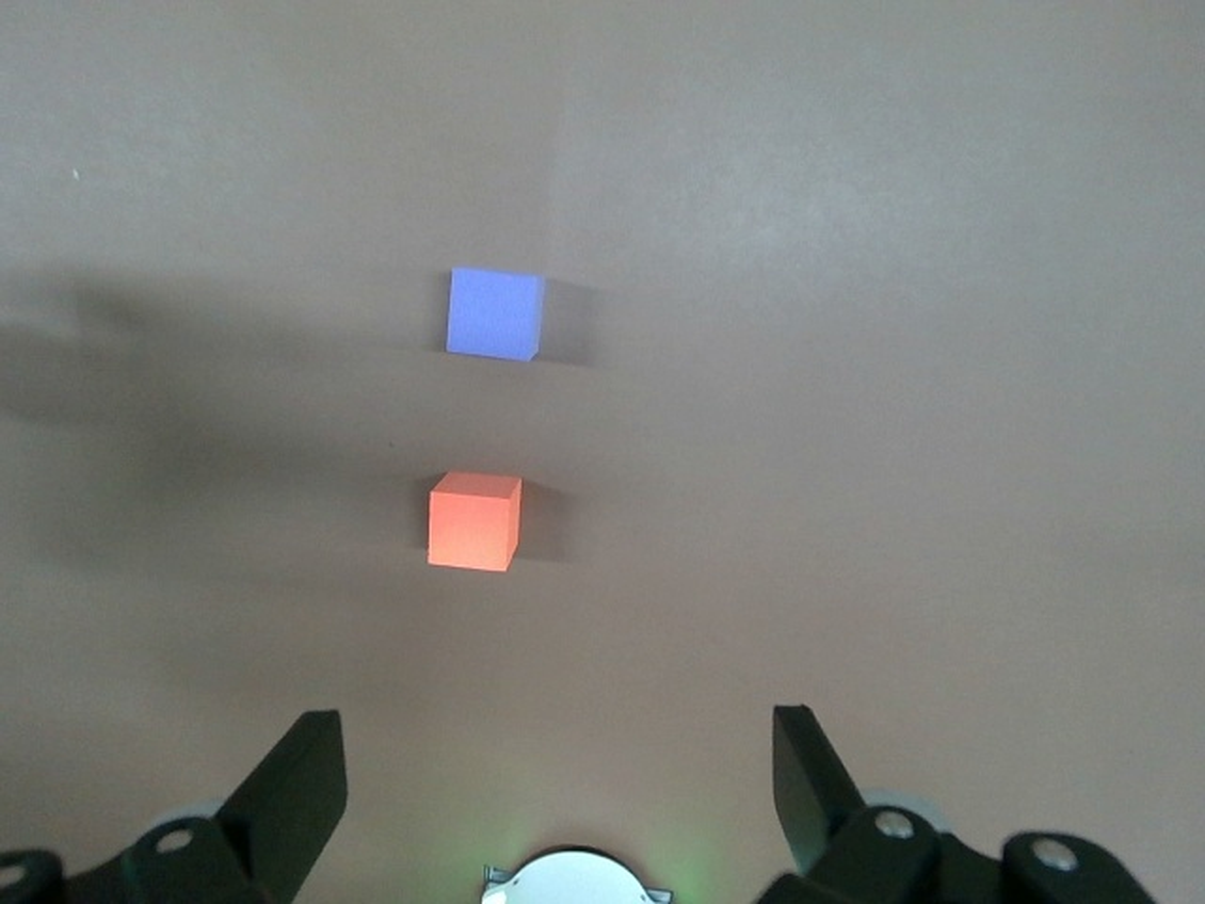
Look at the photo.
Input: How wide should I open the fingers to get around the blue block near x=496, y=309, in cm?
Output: Around 6.5 centimetres
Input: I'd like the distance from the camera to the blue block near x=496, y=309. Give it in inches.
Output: Around 20.4 inches
